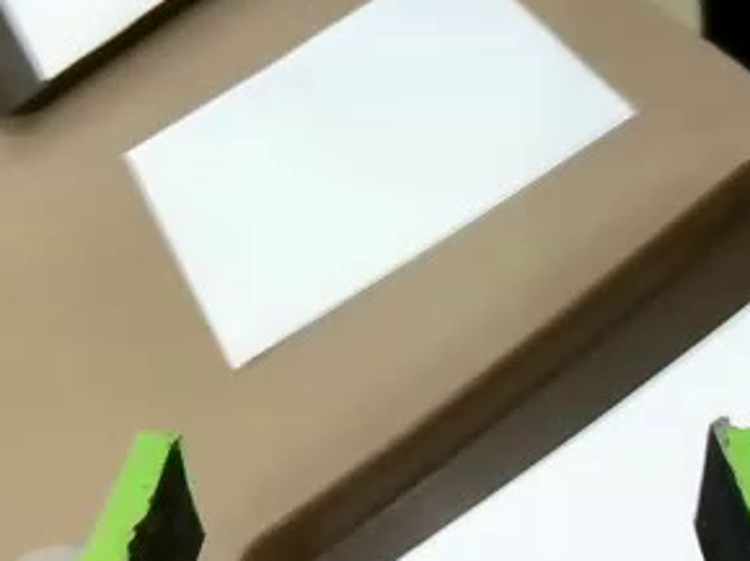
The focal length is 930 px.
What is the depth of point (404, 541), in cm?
45.4
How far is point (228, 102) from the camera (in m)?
0.676
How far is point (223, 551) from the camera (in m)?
0.478
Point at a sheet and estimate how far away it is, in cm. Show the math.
Pixel: (440, 99)
Edges: (180, 263), (550, 31)
Size in the image = sqrt((550 - 180)**2 + (263 - 31)**2) = 437 px
Physical size ~ 29.7 cm
Depth = focal length * physical size / size in the image = 930 * 29.7 / 437 = 63.2 cm
